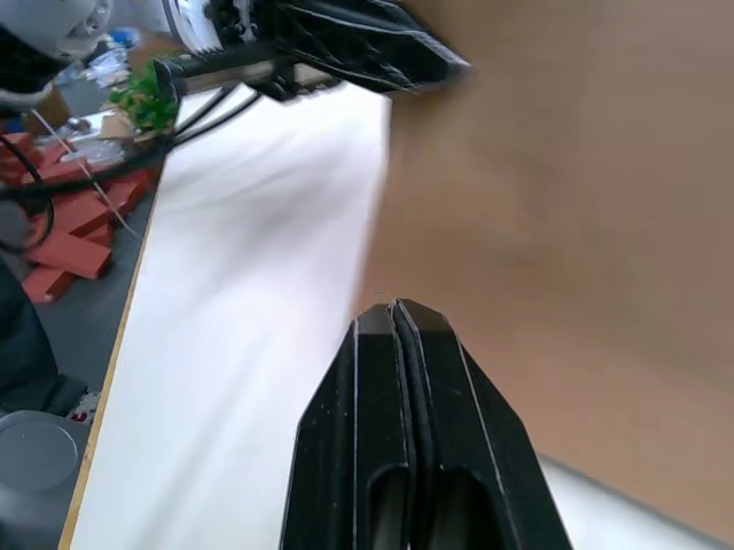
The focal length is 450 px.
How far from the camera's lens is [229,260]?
0.258 metres

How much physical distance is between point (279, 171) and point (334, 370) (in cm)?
26.7

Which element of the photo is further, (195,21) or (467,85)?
(195,21)

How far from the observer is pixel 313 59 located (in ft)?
0.513

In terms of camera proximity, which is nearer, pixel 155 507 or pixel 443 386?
pixel 443 386

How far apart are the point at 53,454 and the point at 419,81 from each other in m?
0.336

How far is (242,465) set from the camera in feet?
0.569

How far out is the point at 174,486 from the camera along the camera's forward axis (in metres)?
0.171

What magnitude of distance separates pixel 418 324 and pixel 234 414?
139 millimetres

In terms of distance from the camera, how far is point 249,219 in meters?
0.285

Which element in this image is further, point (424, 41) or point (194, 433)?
point (194, 433)

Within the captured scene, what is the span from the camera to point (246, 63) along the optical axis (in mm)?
175

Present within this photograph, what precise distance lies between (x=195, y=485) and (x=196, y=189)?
0.205m

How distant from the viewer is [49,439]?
0.308m

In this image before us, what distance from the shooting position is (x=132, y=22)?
0.236 meters

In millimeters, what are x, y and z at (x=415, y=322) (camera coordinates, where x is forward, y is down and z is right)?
(77, 8, 9)

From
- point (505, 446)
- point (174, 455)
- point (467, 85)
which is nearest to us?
point (505, 446)

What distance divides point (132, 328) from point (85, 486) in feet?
0.251

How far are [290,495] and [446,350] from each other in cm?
3.1

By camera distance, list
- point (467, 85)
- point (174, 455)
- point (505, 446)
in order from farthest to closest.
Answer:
point (174, 455) > point (467, 85) > point (505, 446)

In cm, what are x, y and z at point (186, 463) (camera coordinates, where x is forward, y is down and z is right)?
(17.7, 7.4, -6.9)

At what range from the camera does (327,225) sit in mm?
270

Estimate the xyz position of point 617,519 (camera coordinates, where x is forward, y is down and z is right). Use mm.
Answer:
(143, 78, 82)
